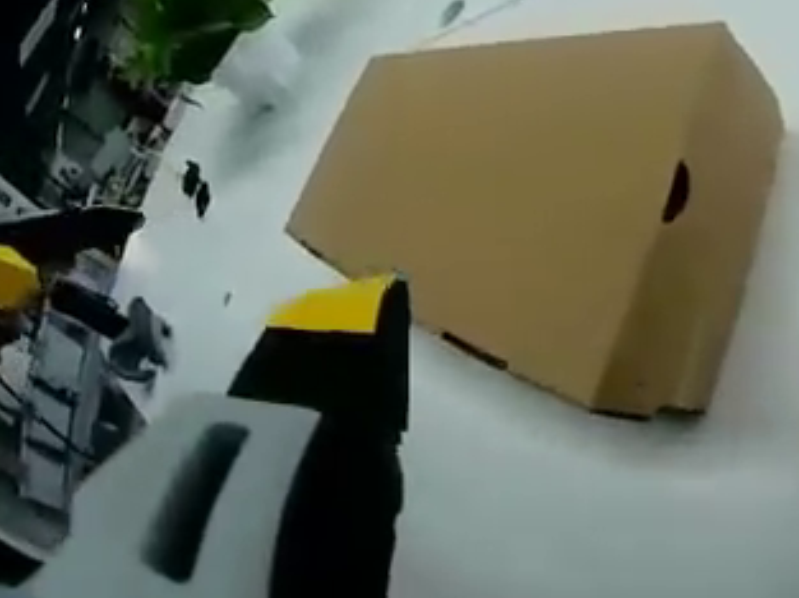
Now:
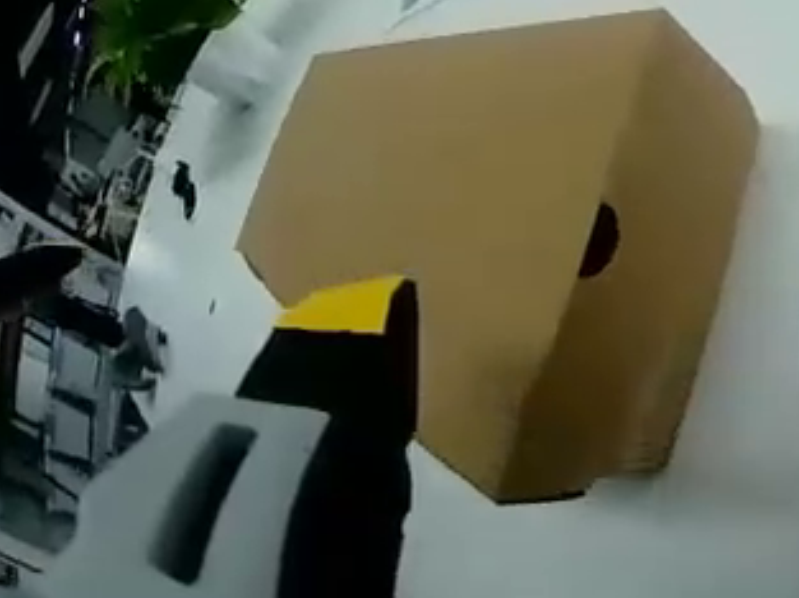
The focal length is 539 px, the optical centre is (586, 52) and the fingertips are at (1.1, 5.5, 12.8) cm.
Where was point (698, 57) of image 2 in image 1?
[745, 64]
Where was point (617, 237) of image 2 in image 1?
[684, 199]
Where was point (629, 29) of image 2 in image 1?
[691, 39]
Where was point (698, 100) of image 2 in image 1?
[744, 102]
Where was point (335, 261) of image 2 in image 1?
[391, 244]
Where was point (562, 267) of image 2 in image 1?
[636, 224]
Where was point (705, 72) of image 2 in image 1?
[750, 78]
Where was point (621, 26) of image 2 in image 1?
[684, 36]
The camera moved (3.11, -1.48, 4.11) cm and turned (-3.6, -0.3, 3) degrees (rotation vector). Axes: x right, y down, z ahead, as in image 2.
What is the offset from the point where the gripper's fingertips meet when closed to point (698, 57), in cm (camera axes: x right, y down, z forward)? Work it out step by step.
Match in image 1: (745, 64)
Lens distortion: too large to triangulate
Depth by eye ≈ 17.6 cm
Right of the camera = (x − centre x) × depth ÷ focal length = (698 − 586) × 17.6 ÷ 539 = 3.7 cm
Down from the camera = (y − centre y) × depth ÷ focal length = (57 − 52) × 17.6 ÷ 539 = 0.2 cm
Offset = (right, down, depth) − fingertips = (3.7, 0.2, 17.6) − (1.1, 5.5, 12.8) = (2.6, -5.3, 4.8) cm
Would closing now pinch that exact spot? no
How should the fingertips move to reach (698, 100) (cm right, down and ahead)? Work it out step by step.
Match in image 1: (744, 102)
Lens distortion: too large to triangulate
Depth by eye ≈ 17.6 cm
Right of the camera = (x − centre x) × depth ÷ focal length = (698 − 586) × 17.6 ÷ 539 = 3.7 cm
Down from the camera = (y − centre y) × depth ÷ focal length = (100 − 52) × 17.6 ÷ 539 = 1.6 cm
Offset = (right, down, depth) − fingertips = (3.7, 1.6, 17.6) − (1.1, 5.5, 12.8) = (2.6, -3.9, 4.8) cm
Would closing now pinch that exact spot? no
